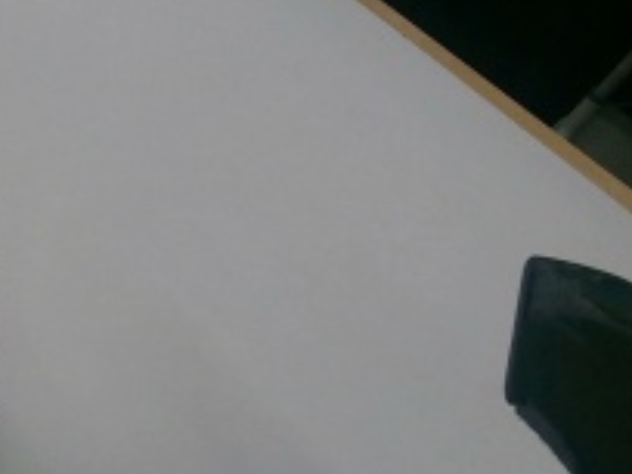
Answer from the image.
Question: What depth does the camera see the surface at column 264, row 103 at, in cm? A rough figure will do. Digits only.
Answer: 31

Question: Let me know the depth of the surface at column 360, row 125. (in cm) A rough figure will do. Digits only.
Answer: 34

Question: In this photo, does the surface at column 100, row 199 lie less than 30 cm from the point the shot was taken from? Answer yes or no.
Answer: Yes

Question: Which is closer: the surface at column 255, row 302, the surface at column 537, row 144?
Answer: surface at column 255, row 302

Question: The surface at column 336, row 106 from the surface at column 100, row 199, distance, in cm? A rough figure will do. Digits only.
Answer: 16

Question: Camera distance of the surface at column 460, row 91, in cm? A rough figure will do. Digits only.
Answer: 43

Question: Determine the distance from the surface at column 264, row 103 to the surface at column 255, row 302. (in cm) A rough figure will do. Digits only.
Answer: 12

